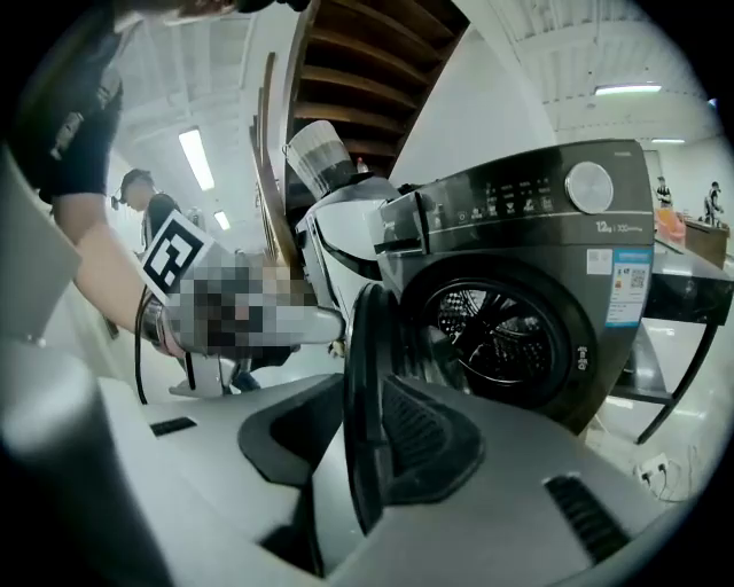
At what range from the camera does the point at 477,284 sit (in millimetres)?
299

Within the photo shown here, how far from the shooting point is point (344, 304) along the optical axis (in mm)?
970

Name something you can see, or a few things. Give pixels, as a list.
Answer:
- open drum [505, 334]

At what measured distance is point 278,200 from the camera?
1483 millimetres

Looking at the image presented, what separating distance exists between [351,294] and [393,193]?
60.5 cm

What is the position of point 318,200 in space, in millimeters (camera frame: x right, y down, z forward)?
(-315, -583, 1011)

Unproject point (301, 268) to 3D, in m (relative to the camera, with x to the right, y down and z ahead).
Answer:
(-0.674, -0.227, 1.684)

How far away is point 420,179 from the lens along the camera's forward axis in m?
1.608

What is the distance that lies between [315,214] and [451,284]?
31.58 inches

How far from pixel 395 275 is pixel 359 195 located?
0.511 metres

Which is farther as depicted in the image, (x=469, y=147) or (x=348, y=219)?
(x=469, y=147)

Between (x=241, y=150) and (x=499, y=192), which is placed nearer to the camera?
(x=499, y=192)

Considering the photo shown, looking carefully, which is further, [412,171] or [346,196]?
[412,171]

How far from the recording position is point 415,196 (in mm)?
324

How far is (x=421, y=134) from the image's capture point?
135.2cm

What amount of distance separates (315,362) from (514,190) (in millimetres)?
1545

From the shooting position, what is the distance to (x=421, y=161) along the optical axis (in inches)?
59.19

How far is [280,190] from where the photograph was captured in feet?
4.685
